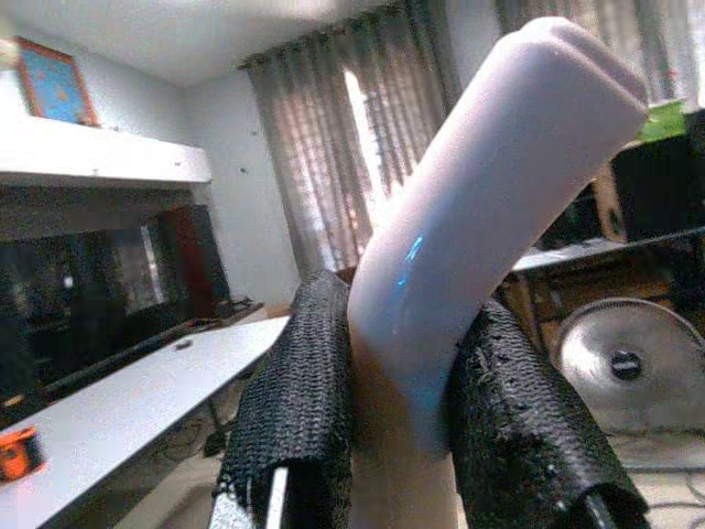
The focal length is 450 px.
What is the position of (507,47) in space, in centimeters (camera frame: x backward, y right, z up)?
(-6.9, 2.4, 3.3)

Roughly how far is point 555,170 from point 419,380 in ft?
0.129

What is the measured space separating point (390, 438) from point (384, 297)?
26 mm

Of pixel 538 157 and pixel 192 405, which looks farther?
pixel 192 405

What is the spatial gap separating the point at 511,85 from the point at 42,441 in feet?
4.308

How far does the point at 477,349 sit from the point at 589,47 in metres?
0.049

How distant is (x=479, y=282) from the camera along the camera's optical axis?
2.77 inches

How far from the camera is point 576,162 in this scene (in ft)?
0.222

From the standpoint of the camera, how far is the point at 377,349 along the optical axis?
0.242 ft

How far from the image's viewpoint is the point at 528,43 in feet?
0.216

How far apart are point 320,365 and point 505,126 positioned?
4.4 cm

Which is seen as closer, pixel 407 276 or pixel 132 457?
pixel 407 276

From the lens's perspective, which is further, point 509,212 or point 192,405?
point 192,405

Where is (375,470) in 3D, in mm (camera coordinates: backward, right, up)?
(-81, 4, -38)

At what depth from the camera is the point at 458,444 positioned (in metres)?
0.071

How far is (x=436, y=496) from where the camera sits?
0.272 ft

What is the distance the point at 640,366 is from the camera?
1.293 meters

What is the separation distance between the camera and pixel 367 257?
8.1 centimetres

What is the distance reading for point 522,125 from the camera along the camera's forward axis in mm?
65

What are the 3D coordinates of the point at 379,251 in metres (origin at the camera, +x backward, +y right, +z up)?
(-0.076, 0.004, 0.001)
